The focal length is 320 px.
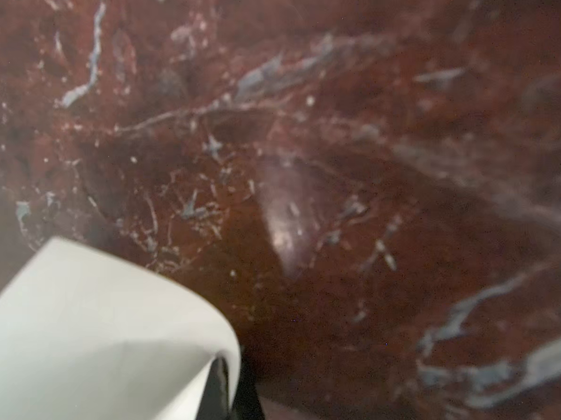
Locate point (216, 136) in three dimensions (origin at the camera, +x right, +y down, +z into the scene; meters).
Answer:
(-0.015, -0.016, 0.069)

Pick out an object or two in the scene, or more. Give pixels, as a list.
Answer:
- pale page [74, 355]

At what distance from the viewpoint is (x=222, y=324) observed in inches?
3.64

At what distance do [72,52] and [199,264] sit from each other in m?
0.061

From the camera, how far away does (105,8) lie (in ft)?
0.209

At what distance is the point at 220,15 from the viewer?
2.31 inches

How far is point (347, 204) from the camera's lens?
0.220 feet

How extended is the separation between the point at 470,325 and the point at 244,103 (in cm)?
6.0

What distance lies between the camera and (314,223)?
0.071m

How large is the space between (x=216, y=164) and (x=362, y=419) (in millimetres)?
72

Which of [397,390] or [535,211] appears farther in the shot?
[397,390]

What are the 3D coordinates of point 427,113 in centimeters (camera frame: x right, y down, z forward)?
(2.4, -1.5, 5.7)

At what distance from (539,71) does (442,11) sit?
0.051ft

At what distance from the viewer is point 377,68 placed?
0.056 metres

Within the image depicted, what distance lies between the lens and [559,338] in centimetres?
6.7

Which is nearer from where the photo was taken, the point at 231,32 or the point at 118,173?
the point at 231,32

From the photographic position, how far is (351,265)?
73mm

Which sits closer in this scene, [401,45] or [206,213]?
[401,45]
